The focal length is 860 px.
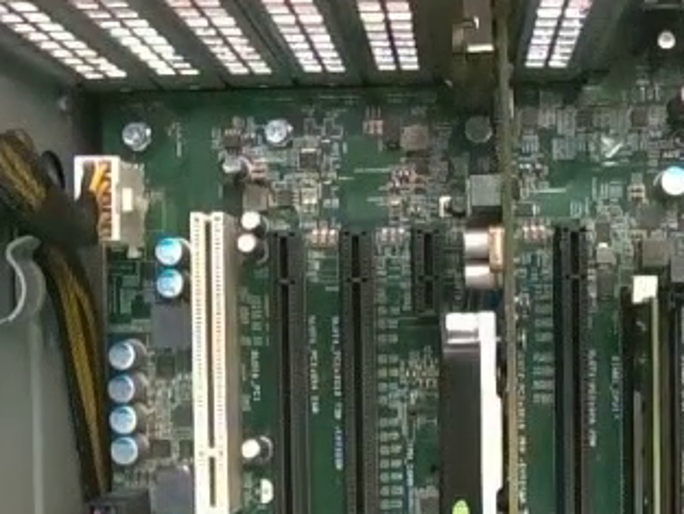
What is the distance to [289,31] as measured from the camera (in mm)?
215

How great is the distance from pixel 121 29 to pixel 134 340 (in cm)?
9.0

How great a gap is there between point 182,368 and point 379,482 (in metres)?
0.07

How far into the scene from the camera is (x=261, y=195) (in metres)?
0.26

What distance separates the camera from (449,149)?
0.25 m

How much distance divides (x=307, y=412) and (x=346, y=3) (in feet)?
0.38

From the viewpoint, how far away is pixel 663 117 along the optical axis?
245mm

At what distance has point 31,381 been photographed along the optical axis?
233mm

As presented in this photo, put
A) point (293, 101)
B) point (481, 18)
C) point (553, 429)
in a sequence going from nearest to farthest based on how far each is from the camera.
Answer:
point (481, 18), point (553, 429), point (293, 101)

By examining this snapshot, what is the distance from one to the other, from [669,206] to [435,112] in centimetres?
7.3

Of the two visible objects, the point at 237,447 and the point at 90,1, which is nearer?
the point at 90,1

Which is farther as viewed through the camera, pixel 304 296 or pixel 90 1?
pixel 304 296

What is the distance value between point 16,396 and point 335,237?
0.10 m

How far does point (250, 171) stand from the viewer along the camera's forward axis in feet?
0.85

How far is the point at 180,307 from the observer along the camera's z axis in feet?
0.83

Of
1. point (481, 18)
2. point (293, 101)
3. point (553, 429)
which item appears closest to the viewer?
point (481, 18)

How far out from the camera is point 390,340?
250 millimetres

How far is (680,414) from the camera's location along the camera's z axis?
0.23 meters

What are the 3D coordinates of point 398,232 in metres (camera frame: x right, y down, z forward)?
(0.017, -0.007, 0.252)

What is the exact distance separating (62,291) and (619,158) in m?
0.16

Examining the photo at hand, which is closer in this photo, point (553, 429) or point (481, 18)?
point (481, 18)

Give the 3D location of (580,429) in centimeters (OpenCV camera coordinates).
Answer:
(6.8, 4.9, 23.8)

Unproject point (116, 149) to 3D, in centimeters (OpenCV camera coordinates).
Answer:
(-6.5, -3.1, 26.7)
